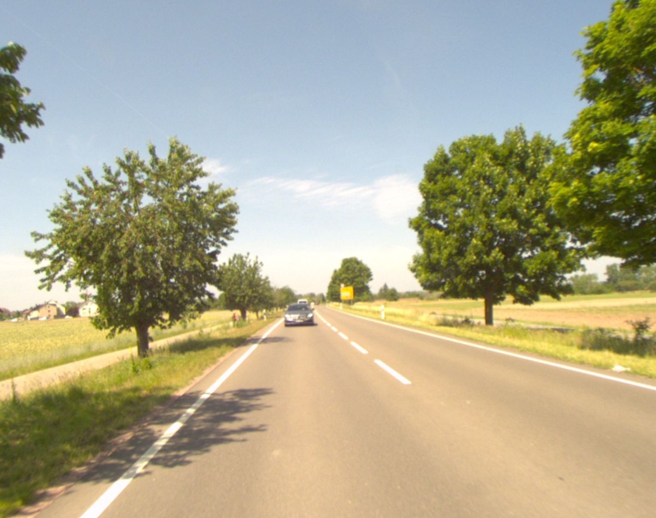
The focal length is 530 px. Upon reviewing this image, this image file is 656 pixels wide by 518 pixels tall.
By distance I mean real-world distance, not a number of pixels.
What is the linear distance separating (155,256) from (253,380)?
8343mm

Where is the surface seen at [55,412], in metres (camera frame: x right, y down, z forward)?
(-4.60, 2.57, 8.51)

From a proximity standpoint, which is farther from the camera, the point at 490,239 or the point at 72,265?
the point at 490,239

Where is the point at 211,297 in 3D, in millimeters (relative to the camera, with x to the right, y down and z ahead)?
(-4827, 1621, 21422)

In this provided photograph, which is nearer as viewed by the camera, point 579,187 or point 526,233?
point 579,187

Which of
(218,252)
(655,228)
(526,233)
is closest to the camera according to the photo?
(655,228)

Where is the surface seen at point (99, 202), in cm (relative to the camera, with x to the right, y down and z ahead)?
(-876, -213, 2009)

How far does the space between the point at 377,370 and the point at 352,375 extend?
1.00m

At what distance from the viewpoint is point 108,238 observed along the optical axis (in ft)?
55.8

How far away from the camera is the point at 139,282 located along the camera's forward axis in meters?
17.2

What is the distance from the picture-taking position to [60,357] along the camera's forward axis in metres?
26.0

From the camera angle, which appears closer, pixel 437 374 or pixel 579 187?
pixel 437 374

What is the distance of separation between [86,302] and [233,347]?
5.48m

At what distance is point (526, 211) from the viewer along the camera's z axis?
2417cm

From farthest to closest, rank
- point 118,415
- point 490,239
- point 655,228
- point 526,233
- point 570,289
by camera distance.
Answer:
point 526,233, point 570,289, point 490,239, point 655,228, point 118,415

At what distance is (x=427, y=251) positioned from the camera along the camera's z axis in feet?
88.7

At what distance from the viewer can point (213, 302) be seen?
70.2 ft

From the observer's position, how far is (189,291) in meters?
19.0

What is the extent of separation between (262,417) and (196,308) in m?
13.2

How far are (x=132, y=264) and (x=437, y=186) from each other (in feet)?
52.8

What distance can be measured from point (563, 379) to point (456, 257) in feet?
49.7

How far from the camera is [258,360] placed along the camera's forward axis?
49.1ft

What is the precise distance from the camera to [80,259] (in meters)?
17.1
